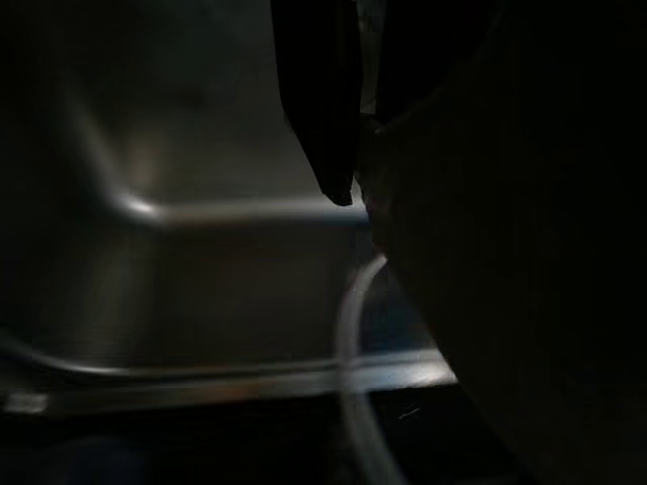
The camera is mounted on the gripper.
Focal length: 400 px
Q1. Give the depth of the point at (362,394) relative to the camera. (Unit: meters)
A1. 0.348 meters

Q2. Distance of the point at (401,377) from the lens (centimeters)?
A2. 36.0 centimeters

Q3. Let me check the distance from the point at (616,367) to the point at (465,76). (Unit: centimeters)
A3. 4.5 centimeters

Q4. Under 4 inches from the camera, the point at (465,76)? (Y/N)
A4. Y

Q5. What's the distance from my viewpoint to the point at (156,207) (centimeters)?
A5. 40.4 centimeters

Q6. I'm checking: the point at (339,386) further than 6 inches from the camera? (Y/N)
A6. Y

